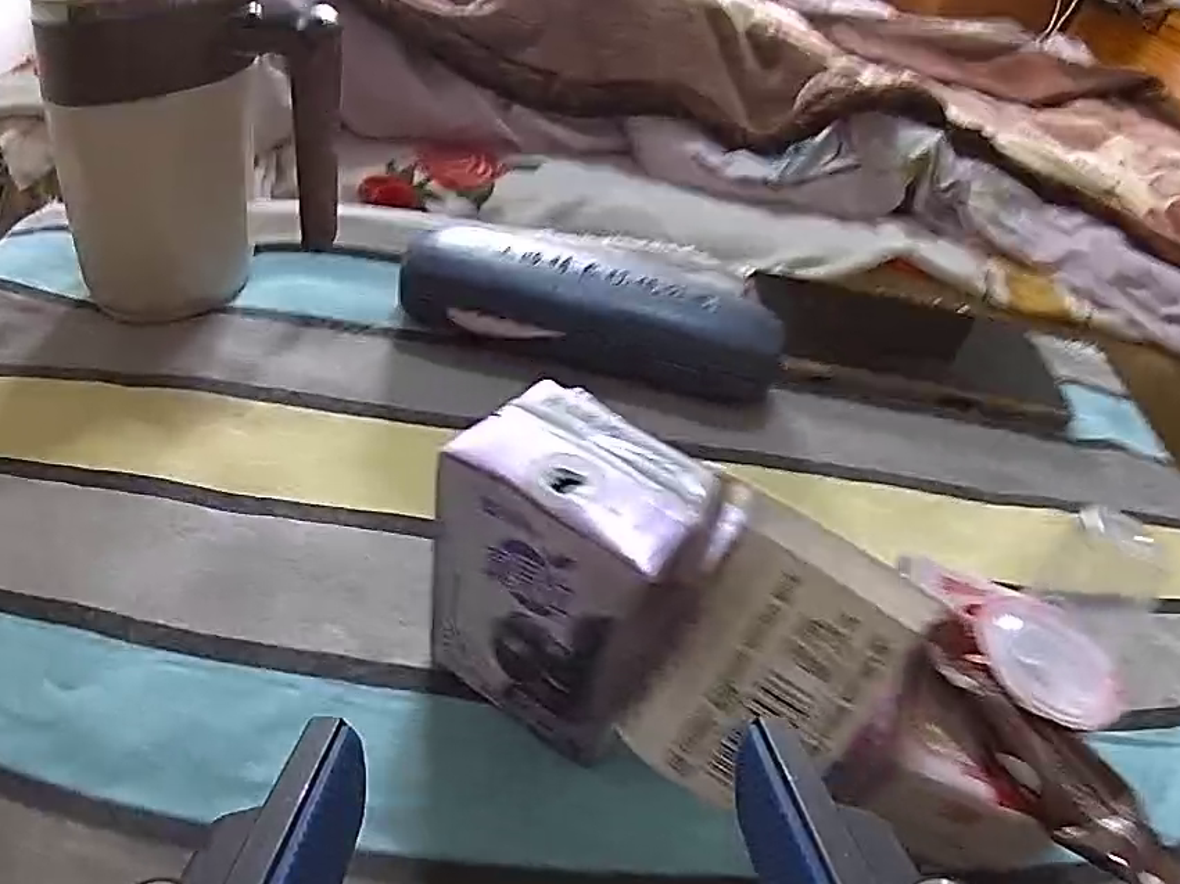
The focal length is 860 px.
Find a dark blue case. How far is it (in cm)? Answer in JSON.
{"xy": [588, 313], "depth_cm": 30.2}
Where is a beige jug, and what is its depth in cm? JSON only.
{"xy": [158, 154], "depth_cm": 25.3}
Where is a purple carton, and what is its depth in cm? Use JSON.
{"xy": [533, 577], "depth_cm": 16.8}
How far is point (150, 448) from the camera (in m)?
0.25
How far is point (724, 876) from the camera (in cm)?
18.0
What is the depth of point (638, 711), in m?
0.17
